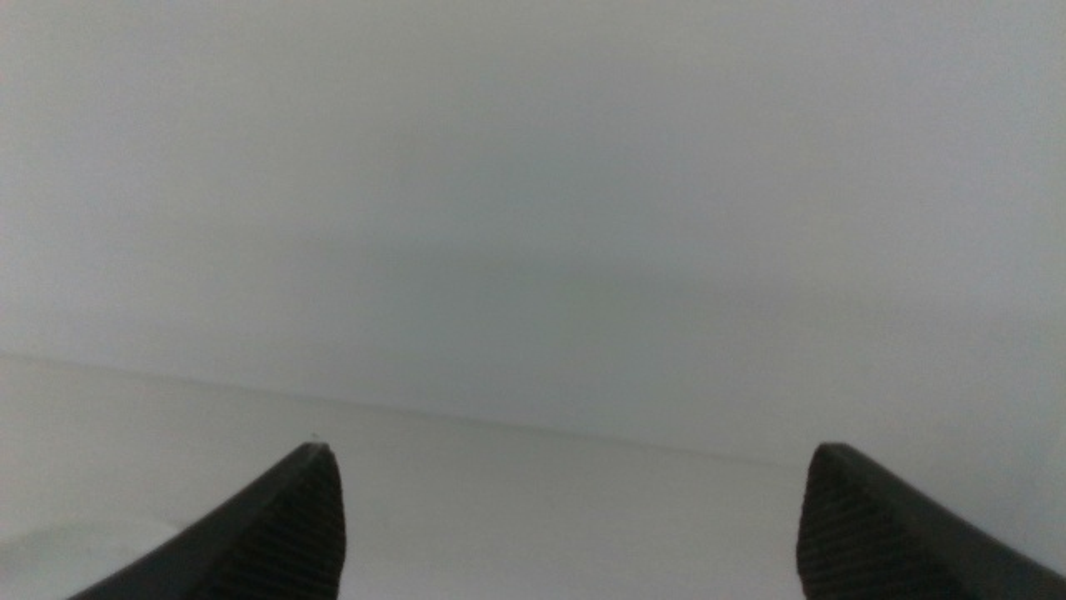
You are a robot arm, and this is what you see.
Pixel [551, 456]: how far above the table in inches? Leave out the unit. 0
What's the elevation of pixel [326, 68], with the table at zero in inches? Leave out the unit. 12
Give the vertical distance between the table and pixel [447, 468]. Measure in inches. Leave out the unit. 0
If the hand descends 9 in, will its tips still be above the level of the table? Yes.
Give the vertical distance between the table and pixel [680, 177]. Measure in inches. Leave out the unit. 10
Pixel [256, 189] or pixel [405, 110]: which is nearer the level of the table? pixel [256, 189]
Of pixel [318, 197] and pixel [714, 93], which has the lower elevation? pixel [318, 197]
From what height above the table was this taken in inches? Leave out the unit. 17
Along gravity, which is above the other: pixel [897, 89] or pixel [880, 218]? pixel [897, 89]
